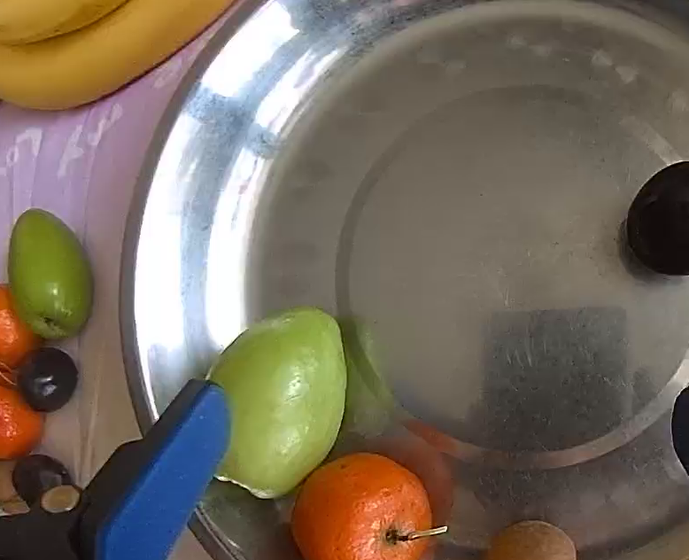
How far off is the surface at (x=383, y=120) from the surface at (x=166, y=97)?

Roughly 9.9 cm

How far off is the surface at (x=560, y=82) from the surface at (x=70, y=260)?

Roughly 19.0 cm

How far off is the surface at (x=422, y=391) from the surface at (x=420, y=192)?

Roughly 6.0 cm

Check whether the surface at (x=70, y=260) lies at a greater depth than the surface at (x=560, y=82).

Yes

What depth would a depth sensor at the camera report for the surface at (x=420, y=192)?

Roughly 16.5 cm

